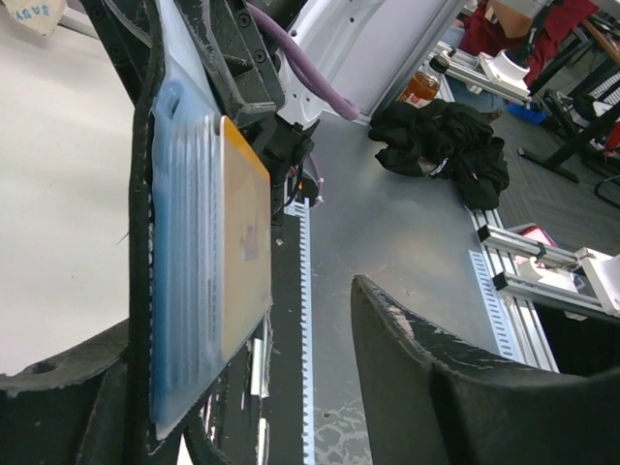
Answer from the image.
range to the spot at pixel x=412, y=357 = 8.2 cm
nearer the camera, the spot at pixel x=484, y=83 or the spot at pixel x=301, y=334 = The spot at pixel x=301, y=334
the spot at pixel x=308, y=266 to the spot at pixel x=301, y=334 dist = 11.3 cm
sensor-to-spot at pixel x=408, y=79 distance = 88.9 cm
